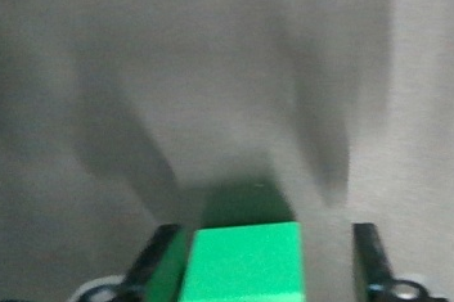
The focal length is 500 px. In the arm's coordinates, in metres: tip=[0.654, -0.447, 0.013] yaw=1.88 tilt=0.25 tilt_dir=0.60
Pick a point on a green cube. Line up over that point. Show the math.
Green cube: at (246, 301)
Spot straight below the gripper: (268, 270)
Offset right in the image ≈ -0.007 m
Offset up in the image ≈ 0.016 m, ignoring height (the point only appears below the landing spot because of the viewpoint)
Image right, in the arm's axes = (cos(yaw), sin(yaw)) = (cos(1.88), sin(1.88)) = (-0.304, 0.953)
Image up, in the arm's axes = (-sin(yaw), cos(yaw)) = (-0.953, -0.304)
Move = offset right × image right + offset up × image up = -0.007 × (-0.304, 0.953) + 0.016 × (-0.953, -0.304) = (-0.013, -0.012) m
Target = tip + move = (0.654, -0.447) + (-0.013, -0.012) = (0.641, -0.459) m
Length of the move = √((-0.013)² + (-0.012)²) = 0.018 m
Lined up before moving (within 0.02 m)? 0.018 < 0.02, so yes
